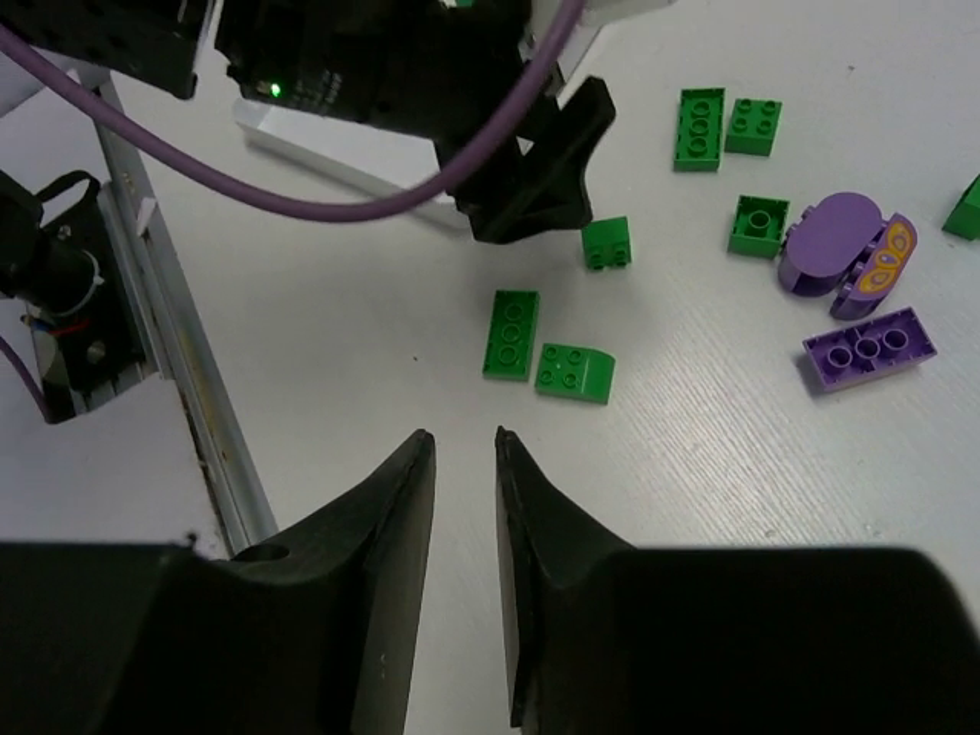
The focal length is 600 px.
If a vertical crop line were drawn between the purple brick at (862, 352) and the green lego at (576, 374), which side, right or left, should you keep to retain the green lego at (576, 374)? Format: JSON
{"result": "left"}
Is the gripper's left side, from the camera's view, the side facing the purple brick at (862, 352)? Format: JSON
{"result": "no"}
